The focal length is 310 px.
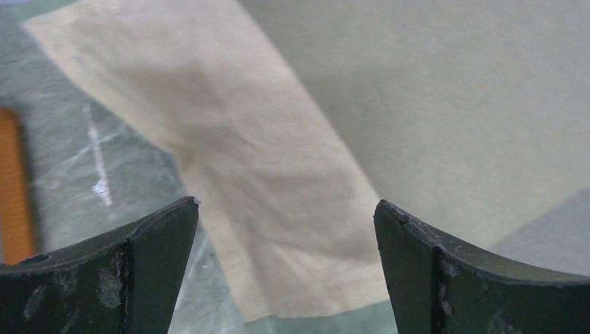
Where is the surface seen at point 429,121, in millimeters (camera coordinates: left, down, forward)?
(-77, -26, 178)

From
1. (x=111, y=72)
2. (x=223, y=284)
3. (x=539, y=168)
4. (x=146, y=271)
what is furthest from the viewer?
(x=223, y=284)

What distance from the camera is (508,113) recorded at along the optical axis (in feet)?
0.613

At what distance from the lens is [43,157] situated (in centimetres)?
29.3

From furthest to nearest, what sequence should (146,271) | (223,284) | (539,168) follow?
(223,284)
(539,168)
(146,271)

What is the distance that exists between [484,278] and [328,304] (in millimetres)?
145

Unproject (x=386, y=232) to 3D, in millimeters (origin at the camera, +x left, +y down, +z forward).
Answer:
(-38, 27, 128)

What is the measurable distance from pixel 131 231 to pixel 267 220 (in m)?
0.108

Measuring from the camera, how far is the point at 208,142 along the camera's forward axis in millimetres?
208

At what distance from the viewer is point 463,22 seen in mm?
195

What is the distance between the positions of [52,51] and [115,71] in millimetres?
64

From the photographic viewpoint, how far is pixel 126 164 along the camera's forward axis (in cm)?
31.4

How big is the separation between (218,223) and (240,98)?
0.094 metres

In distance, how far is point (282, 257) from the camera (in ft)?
0.661

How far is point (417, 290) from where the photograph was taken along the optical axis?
0.310ft

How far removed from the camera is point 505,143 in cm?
18.4

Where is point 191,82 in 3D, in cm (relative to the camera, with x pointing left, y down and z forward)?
(6.7, -5.5, 20.1)

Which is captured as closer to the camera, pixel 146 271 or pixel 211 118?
pixel 146 271

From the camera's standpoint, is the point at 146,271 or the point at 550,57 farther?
the point at 550,57

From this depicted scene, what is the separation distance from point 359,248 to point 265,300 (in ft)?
0.293

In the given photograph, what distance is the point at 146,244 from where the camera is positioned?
100mm

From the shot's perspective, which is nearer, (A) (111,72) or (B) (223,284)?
(A) (111,72)

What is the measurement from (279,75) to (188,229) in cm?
10.1
